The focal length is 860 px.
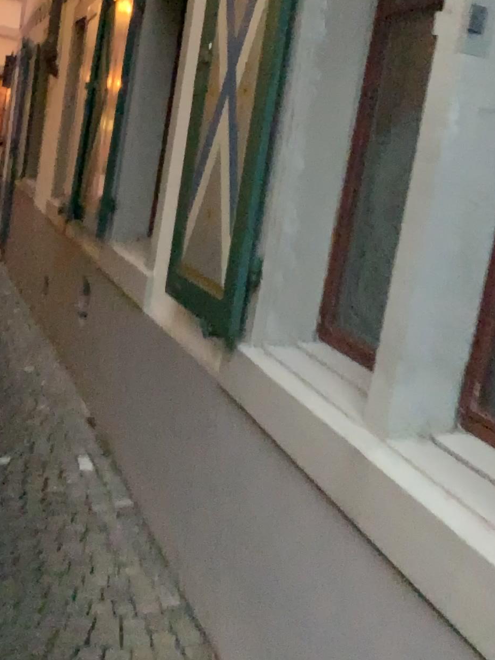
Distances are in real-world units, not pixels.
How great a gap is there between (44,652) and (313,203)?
145 cm

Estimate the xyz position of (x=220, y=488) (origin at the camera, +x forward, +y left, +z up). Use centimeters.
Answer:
(265, 8, -47)

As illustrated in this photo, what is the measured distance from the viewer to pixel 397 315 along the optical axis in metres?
1.79

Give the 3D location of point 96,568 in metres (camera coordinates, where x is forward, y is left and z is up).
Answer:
(2.96, 0.50, -0.79)

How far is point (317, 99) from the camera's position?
2437 millimetres

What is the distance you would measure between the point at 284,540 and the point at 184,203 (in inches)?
55.4

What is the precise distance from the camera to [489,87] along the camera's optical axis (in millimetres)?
1679

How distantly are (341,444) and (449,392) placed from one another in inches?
10.4

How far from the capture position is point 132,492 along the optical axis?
142 inches

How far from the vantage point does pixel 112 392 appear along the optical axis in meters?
4.31

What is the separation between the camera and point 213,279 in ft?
9.38

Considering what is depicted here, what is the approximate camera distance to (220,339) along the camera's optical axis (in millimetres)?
2719

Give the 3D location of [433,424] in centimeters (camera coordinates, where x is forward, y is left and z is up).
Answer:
(185, -40, -20)

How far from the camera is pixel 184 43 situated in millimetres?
3520

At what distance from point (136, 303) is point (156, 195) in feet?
2.38

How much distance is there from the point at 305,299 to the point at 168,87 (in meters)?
1.99

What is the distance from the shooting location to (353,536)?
1825 mm
